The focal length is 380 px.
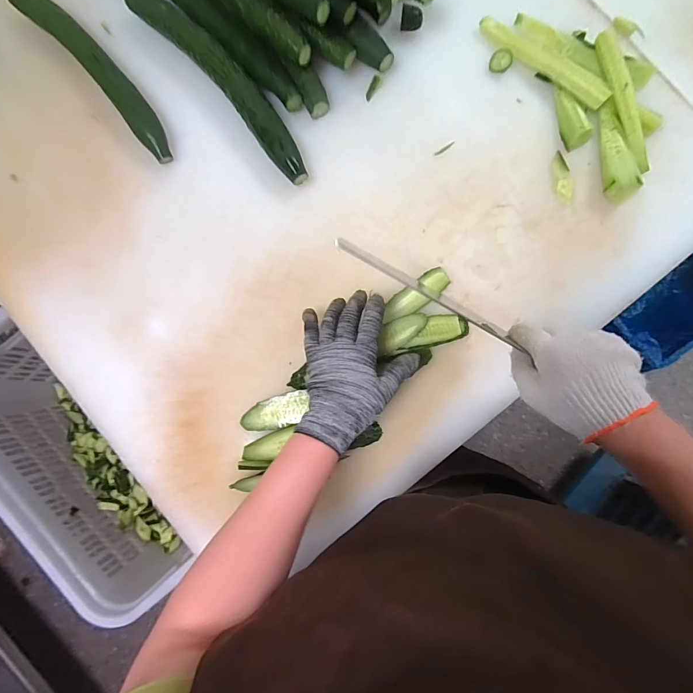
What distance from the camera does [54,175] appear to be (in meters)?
0.508

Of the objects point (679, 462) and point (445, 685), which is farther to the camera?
point (679, 462)

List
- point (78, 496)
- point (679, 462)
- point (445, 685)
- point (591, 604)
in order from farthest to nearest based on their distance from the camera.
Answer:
1. point (78, 496)
2. point (679, 462)
3. point (591, 604)
4. point (445, 685)

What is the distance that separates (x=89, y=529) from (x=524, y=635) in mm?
1000

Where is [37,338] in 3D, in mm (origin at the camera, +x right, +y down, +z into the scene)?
(-385, -9, 490)

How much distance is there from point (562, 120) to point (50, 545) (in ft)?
3.714

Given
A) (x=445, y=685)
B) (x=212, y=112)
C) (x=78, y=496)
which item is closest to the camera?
(x=445, y=685)

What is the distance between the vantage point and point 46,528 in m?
0.789

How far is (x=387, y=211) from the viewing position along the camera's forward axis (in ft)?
1.560

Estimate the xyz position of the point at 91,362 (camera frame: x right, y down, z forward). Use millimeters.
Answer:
(-310, 19, 475)

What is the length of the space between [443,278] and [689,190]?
33.2cm

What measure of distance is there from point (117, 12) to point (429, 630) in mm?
738

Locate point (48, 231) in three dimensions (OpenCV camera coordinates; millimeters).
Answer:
(-374, -144, 498)

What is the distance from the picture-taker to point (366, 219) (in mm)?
476

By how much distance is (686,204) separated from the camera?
1.513 feet

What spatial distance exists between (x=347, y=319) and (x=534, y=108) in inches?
14.48

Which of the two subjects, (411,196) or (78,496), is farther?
(78,496)

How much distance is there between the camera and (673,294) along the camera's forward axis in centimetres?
128.0

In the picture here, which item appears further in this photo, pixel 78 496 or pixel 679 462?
pixel 78 496

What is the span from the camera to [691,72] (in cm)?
48.9

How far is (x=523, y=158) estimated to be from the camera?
1.546 ft

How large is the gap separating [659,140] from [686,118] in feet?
0.133

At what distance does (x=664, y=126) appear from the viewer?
464mm
